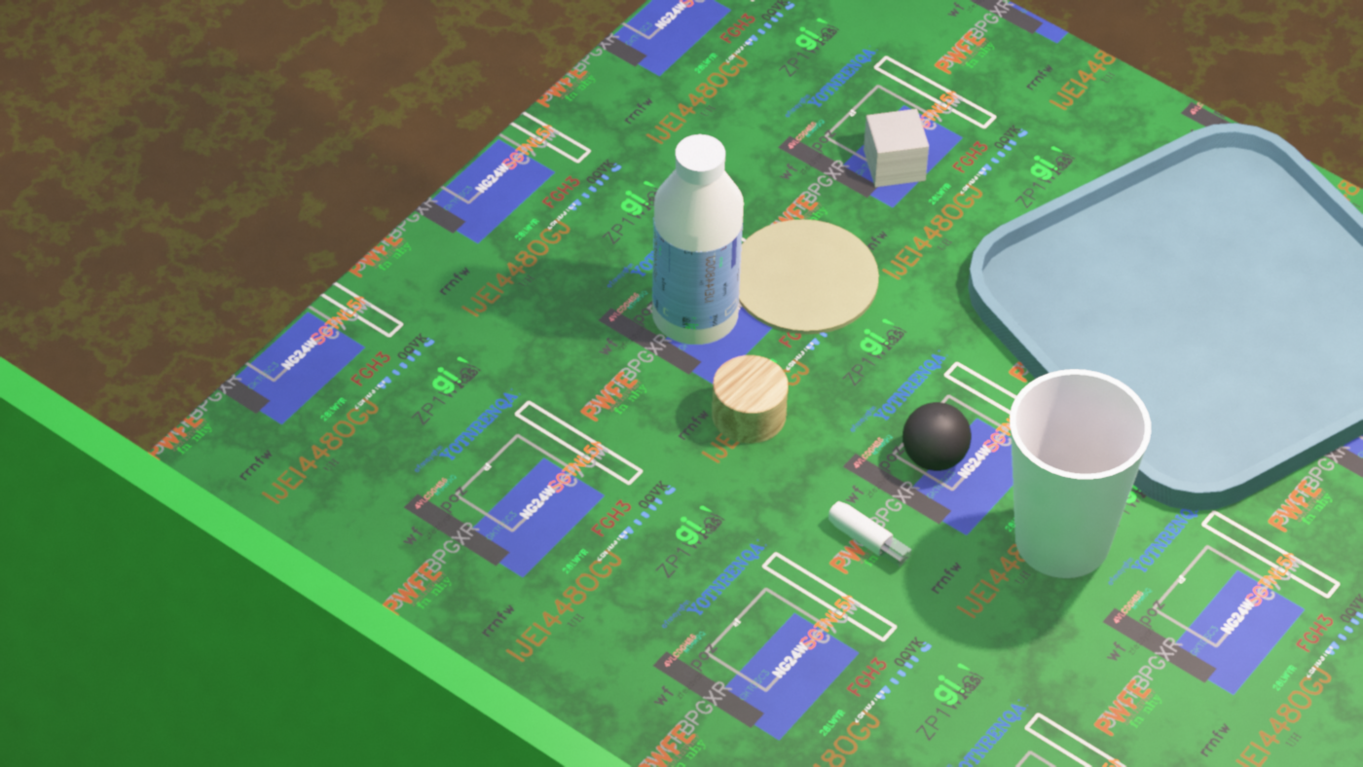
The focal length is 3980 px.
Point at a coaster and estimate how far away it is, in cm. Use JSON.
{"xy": [806, 276], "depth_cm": 256.3}
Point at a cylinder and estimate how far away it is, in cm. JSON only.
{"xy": [750, 399], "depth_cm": 246.1}
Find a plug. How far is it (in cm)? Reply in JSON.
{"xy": [868, 533], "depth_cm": 241.7}
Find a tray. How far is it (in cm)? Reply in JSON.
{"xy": [1197, 307], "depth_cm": 255.4}
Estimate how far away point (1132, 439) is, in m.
2.373
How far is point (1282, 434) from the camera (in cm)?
248.7
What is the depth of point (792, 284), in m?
2.558
